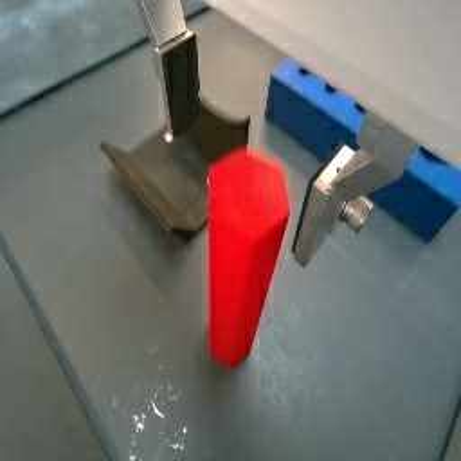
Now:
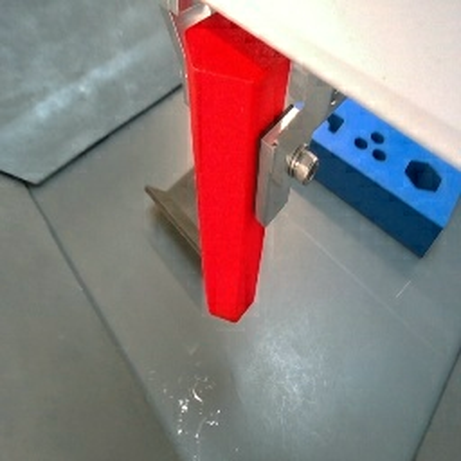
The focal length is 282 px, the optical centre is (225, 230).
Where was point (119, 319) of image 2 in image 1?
[60, 308]
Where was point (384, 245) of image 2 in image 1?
[386, 228]
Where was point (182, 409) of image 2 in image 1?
[137, 428]
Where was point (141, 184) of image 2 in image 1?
[98, 143]
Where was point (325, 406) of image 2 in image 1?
[319, 421]
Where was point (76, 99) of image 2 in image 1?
[18, 34]
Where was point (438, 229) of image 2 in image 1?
[453, 209]
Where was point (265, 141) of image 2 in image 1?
moved
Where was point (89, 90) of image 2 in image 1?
[35, 25]
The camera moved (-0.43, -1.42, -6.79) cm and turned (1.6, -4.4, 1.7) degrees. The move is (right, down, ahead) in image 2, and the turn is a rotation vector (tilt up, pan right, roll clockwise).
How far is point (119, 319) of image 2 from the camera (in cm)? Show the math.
Match in image 1: (60, 308)
Lens distortion: small, but non-square pixels can throw off triangulation
Depth ≈ 33.3 cm
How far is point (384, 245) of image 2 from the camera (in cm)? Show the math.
Match in image 1: (386, 228)
Lens distortion: small
With the camera's turn undone = (386, 228) rotated by (-1.6, 4.4, -1.7) degrees = (416, 231)
Shift in x = 416 - 384 = 32 px
Pixels from centre = 416 - 225 = 191 px
Depth = (focal length × move right - pixels from centre × move ahead) / shift = (282 × (-0.43) - 191 × (-6.79)) / 32 = (-121.26 - (-1296.89)) / 32 = 1175.63 / 32 = 36.7 cm
